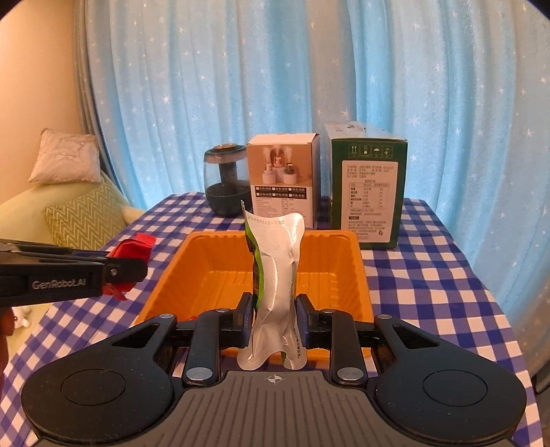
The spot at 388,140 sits 14.1 inches from the camera.
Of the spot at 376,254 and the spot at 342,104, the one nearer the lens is the spot at 376,254.
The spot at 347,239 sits 14.9 inches from the camera.
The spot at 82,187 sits 42.0 inches from the camera.
